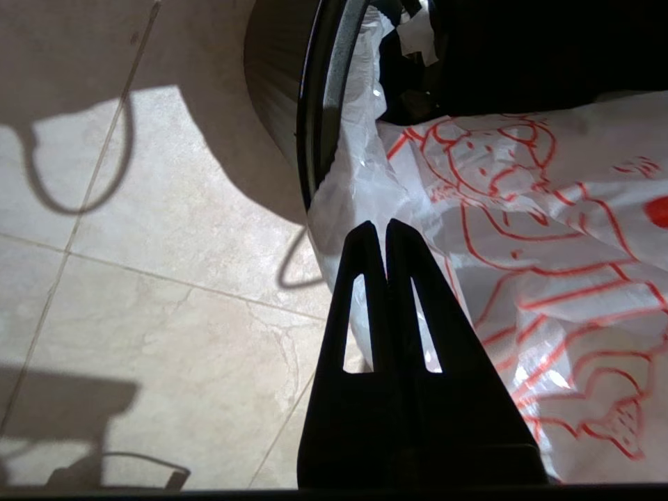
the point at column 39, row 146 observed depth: 14.6 in.
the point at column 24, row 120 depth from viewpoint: 14.1 in.
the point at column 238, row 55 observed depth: 15.5 in.
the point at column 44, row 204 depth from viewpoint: 15.4 in.
